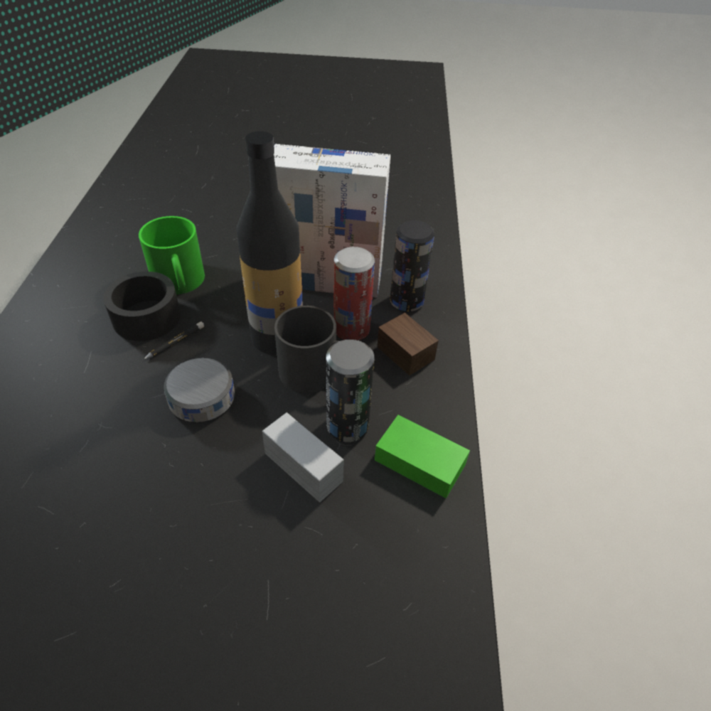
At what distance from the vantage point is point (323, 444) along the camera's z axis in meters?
0.669

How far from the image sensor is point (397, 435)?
2.299 ft

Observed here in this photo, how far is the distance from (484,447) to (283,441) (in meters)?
1.106

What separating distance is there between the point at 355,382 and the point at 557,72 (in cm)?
361.2

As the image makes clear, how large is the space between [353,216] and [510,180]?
2.085 m

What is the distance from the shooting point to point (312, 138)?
1.267 m

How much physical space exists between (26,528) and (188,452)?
0.185m

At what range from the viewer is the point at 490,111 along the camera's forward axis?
316.1 cm

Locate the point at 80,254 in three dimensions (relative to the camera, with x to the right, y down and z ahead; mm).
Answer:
(-452, -165, 966)

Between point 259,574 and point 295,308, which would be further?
point 295,308

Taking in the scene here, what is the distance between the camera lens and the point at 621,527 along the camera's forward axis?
4.957ft

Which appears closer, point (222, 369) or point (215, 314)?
point (222, 369)

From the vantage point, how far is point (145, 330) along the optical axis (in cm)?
82.4

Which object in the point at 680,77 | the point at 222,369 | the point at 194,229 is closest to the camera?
the point at 222,369

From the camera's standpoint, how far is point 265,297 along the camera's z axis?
749mm

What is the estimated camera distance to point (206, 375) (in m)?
0.750

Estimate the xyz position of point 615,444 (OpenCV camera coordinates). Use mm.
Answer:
(747, 256, 1689)
